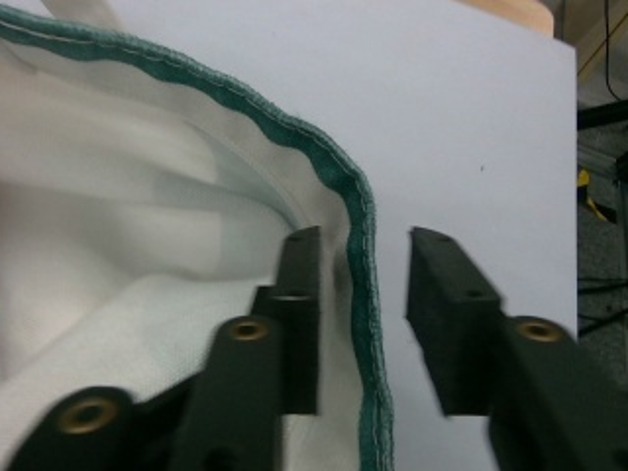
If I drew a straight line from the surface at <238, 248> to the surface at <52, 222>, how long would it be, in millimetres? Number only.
65
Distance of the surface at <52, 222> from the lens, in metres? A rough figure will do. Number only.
0.15
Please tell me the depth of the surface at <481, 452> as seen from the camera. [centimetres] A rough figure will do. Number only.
15
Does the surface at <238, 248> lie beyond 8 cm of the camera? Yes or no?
Yes
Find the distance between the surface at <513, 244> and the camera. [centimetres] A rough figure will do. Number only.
20
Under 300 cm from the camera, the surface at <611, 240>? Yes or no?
Yes
